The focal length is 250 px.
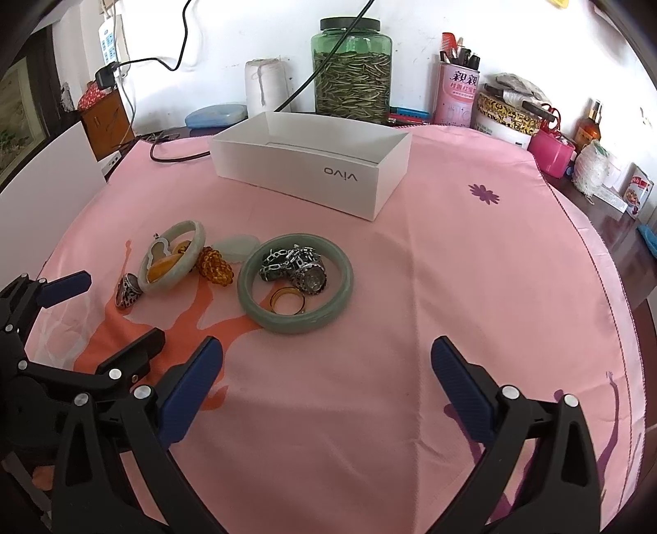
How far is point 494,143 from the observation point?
0.847ft

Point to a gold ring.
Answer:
(287, 302)

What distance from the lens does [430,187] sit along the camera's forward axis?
22.0 centimetres

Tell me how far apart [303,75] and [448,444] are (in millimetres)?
496

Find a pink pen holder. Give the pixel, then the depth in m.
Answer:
(455,97), 0.262 m

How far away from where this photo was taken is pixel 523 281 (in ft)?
0.484

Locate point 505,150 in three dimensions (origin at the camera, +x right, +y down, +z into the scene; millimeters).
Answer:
(243, -161, 251)

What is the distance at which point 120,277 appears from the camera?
0.546 feet

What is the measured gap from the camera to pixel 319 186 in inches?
7.53

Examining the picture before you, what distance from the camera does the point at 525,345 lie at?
0.117m

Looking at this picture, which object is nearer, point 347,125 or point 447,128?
point 347,125

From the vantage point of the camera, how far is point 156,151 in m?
0.337

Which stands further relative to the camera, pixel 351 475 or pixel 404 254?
pixel 404 254

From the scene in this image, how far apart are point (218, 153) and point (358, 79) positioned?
20.8 centimetres

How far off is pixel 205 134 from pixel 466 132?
42.6cm

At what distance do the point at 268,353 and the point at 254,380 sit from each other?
0.056 ft

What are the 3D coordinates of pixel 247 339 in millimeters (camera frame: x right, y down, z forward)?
(-45, 40, 134)

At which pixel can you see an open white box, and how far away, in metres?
[312, 164], 0.179 metres

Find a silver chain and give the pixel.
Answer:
(293,263)

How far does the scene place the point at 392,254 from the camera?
0.169 meters

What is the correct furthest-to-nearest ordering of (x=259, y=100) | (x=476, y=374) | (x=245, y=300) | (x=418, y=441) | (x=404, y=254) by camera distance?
(x=259, y=100)
(x=404, y=254)
(x=245, y=300)
(x=418, y=441)
(x=476, y=374)
